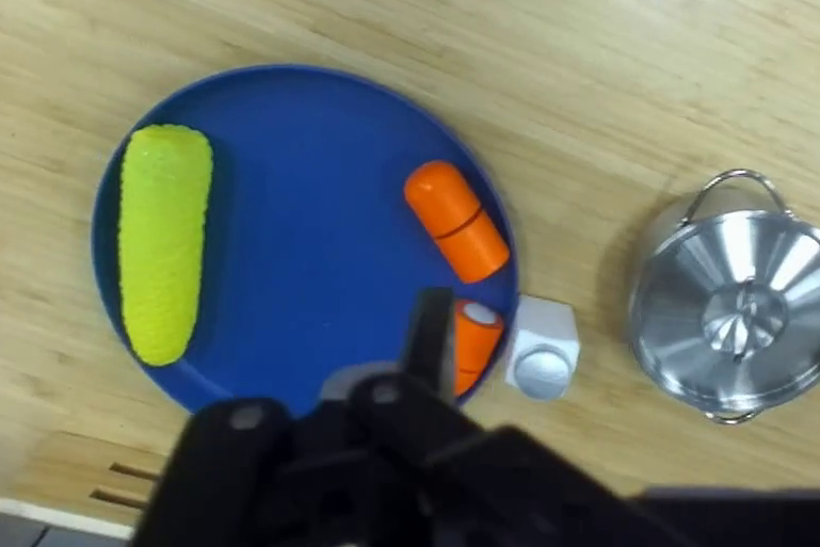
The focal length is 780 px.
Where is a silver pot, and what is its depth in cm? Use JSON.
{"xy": [743, 302], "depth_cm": 41.4}
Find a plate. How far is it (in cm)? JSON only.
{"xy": [321, 259], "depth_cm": 47.3}
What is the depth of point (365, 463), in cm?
11.1
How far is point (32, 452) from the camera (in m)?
0.529
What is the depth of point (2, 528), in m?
0.459
